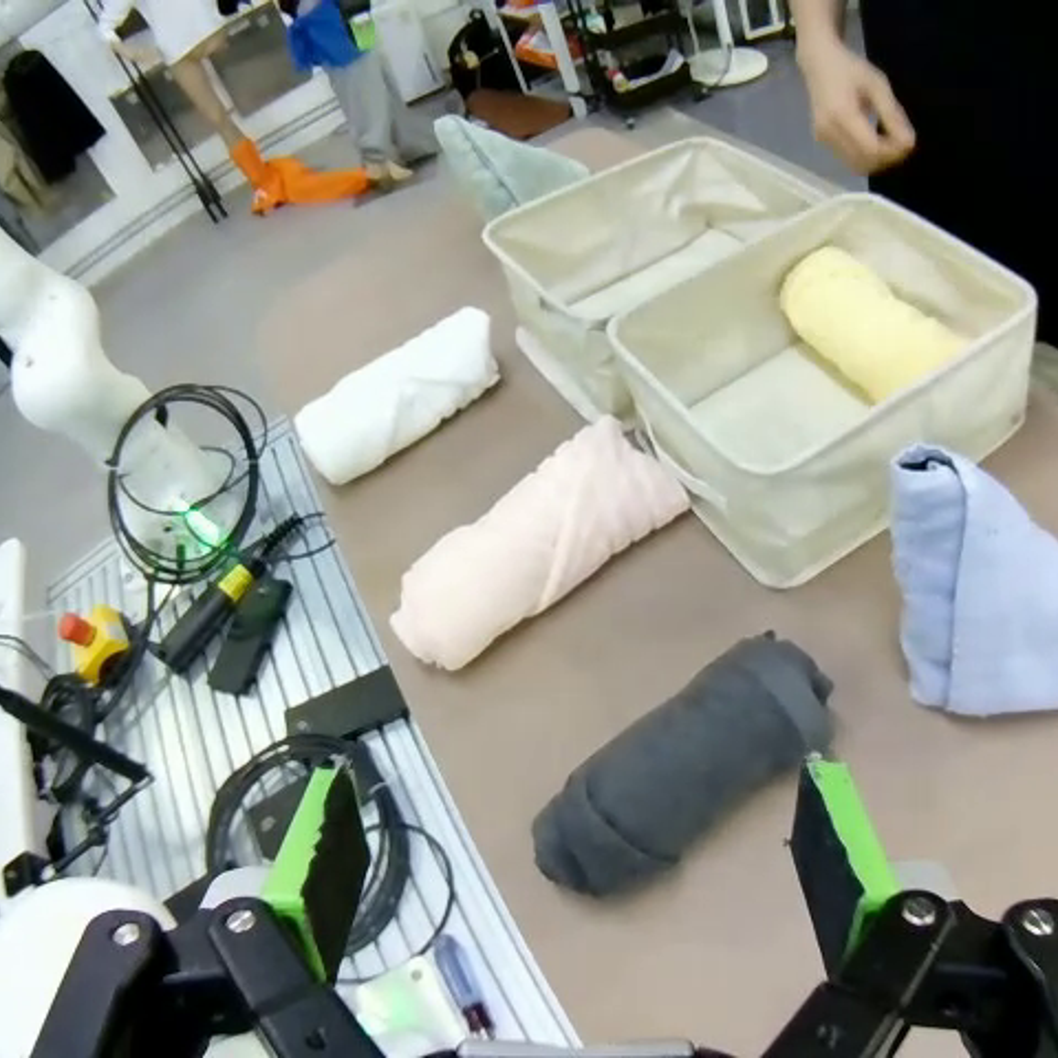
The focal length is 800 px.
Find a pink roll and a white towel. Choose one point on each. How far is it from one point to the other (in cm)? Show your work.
Pink roll: at (598, 494), depth: about 60.5 cm
White towel: at (426, 380), depth: about 74.9 cm
Offset in the image plane: about 20.3 cm
Depth offset = 74.9 - 60.5 = 14.4 cm
Distance = sqrt(offset in the image plane^2 + depth offset^2) = sqrt(20.3^2 + 14.4^2) = 24.9 cm
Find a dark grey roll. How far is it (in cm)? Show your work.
Pixel: (746, 721)
Edge pixels: (547, 874), (817, 668)
Size in pixels = sqrt((817 - 547)^2 + (874 - 668)^2) = 340 px
Real size: about 21.1 cm
Depth = focal length * real size / size in pixels = 800 * 21.1 / 340 = 49.6 cm
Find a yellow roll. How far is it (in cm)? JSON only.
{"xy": [873, 336], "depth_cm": 60.5}
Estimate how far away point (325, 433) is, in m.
0.730
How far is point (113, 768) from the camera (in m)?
0.681
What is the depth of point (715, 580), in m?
0.608
